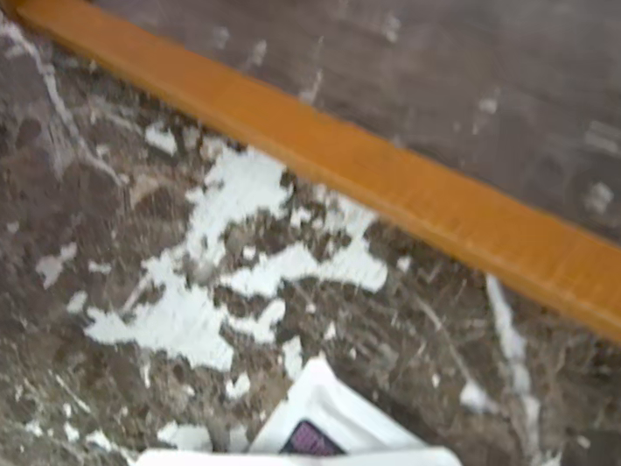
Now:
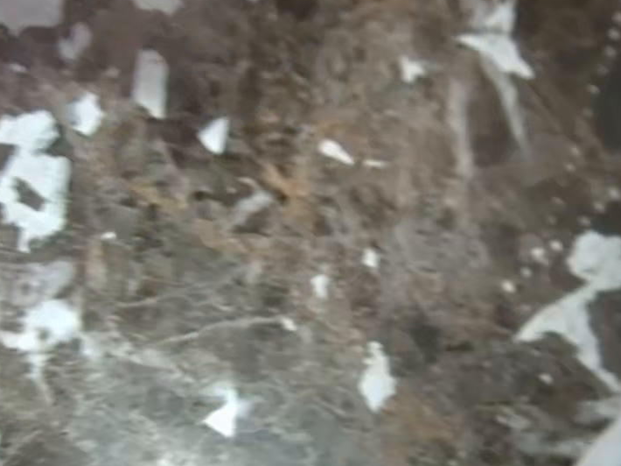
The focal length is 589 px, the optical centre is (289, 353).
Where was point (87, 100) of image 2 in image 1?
[239, 430]
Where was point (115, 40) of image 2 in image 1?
[268, 395]
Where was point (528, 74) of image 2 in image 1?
out of view
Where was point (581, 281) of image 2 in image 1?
out of view
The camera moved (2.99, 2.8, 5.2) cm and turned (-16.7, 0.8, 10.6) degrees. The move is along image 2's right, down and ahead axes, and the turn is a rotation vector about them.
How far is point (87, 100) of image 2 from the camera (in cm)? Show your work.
Same point in image 1: (239, 430)
Lens distortion: small, but non-square pixels can throw off triangulation
Depth ≈ 14.7 cm
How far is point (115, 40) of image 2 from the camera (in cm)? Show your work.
Same point in image 1: (268, 395)
Lens distortion: small, but non-square pixels can throw off triangulation
Depth ≈ 14.4 cm
